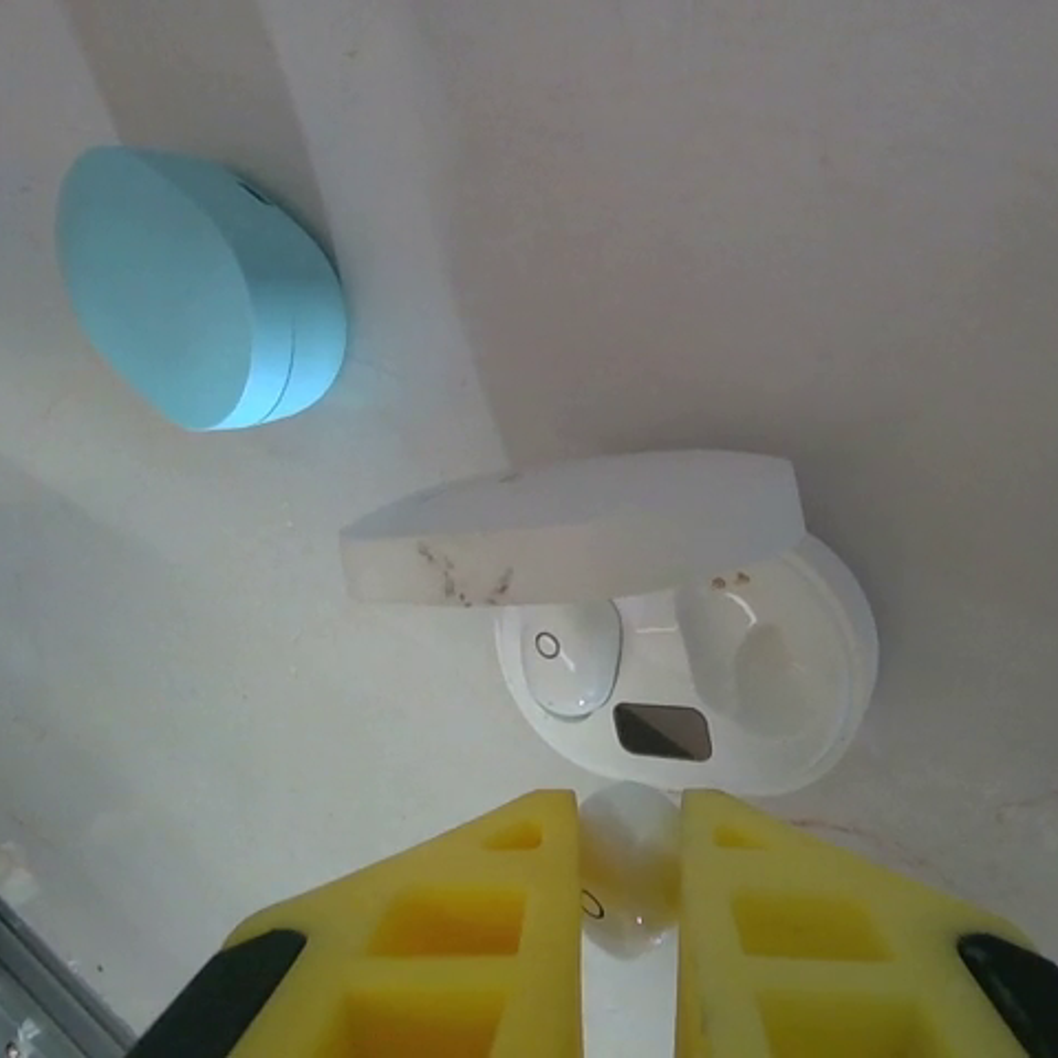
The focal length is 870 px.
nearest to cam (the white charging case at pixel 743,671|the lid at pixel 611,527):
lid
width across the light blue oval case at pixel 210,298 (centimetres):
6
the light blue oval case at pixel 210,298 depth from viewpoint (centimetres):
14
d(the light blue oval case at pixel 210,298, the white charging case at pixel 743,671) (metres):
0.11
